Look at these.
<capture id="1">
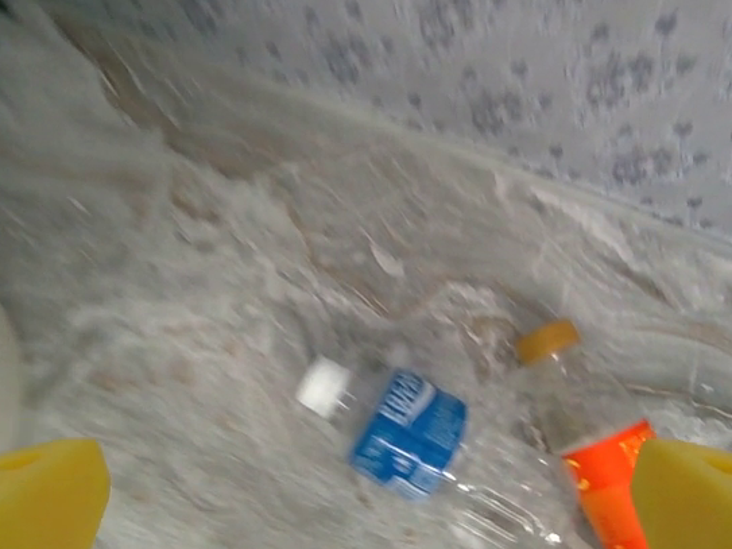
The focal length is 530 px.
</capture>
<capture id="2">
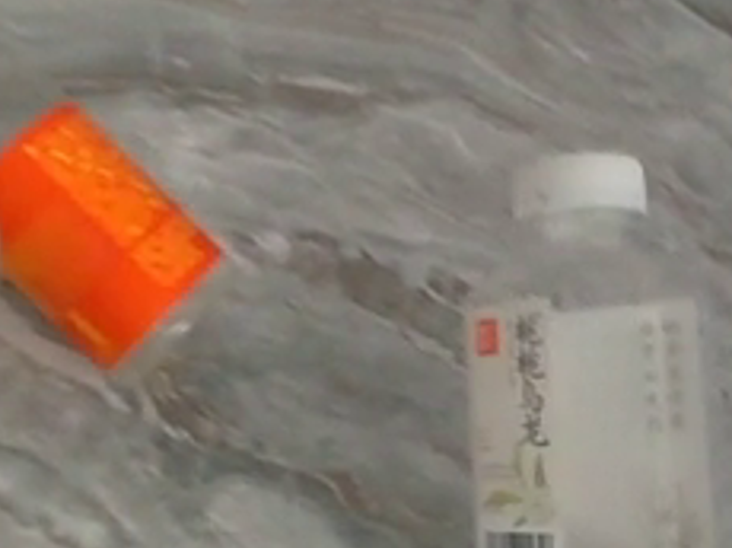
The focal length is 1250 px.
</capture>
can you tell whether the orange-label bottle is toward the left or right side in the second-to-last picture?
right
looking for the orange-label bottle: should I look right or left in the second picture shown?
left
